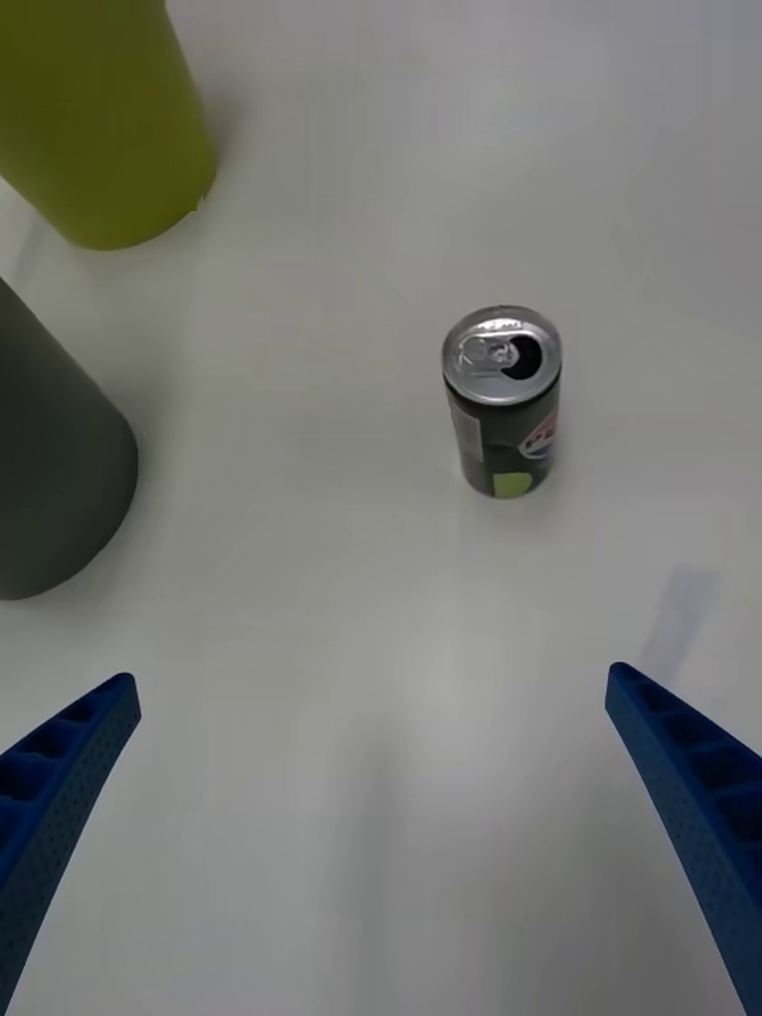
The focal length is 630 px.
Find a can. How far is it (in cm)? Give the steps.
Pixel: (505, 404)
Edge pixels: (448, 401), (558, 401)
Span in the image = 558 - 448 = 110 px
True span: about 4.9 cm
Distance from the camera = focal length * true span / span in the image = 630 * 4.9 / 110 = 28.1 cm
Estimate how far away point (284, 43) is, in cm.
56.3
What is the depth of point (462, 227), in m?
0.437
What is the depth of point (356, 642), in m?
0.343
